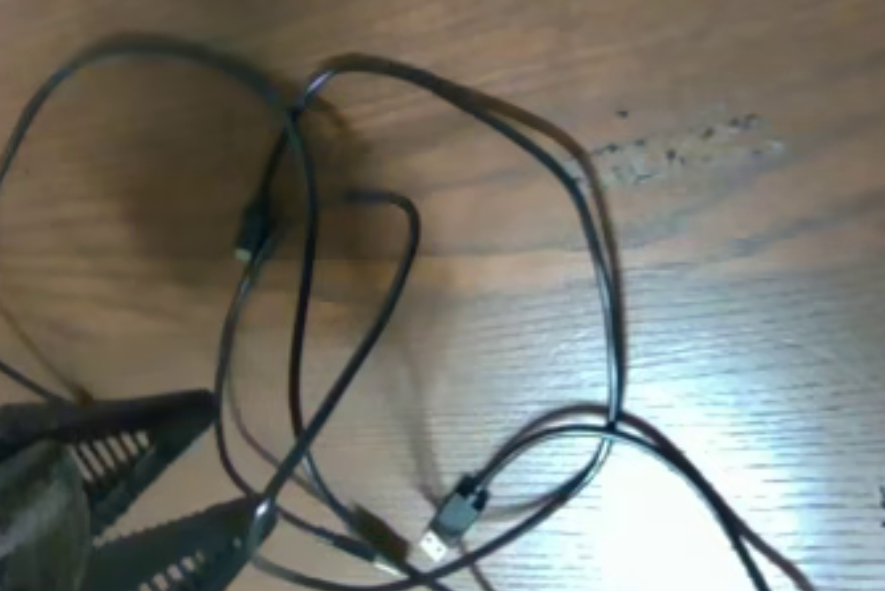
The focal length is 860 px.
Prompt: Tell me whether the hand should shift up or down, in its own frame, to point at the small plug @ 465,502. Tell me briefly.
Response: You'd move down.

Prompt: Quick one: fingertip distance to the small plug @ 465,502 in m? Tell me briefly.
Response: The fingertips are 0.294 meters from the small plug @ 465,502.

